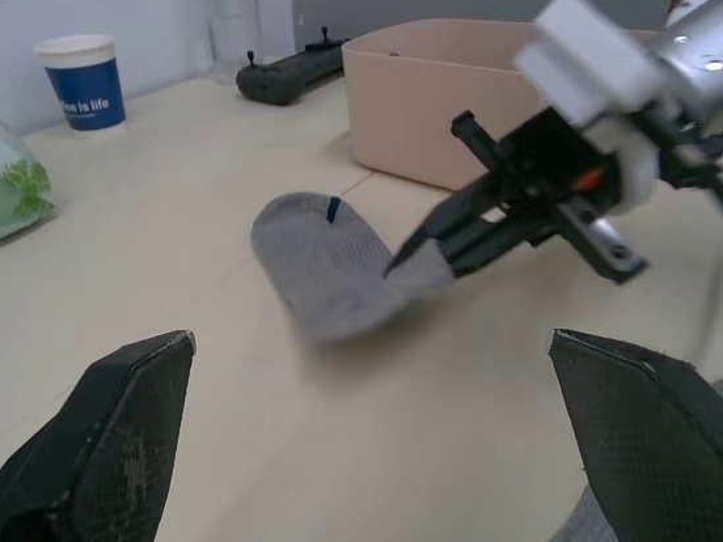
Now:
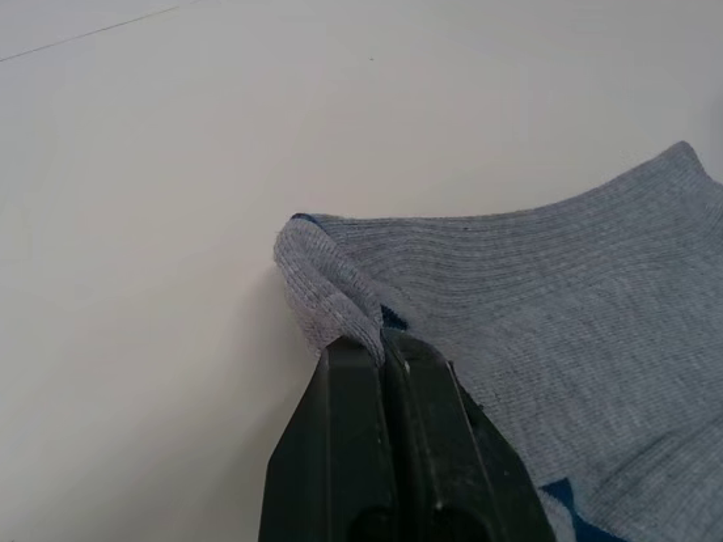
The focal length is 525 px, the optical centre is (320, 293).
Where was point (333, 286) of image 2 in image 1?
moved
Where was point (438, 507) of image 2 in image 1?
on the gripper
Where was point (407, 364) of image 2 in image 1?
on the gripper
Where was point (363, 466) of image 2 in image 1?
on the gripper
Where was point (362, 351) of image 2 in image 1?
on the gripper
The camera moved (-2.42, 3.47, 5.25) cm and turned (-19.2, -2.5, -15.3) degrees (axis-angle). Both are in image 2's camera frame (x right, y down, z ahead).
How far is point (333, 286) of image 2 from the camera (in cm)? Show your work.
Match in image 1: it moved, so can't triangulate
Estimated depth ≈ 9.6 cm
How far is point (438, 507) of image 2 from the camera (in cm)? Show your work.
Match in image 1: it moves with the camera, so can't triangulate
Estimated depth ≈ 5.7 cm
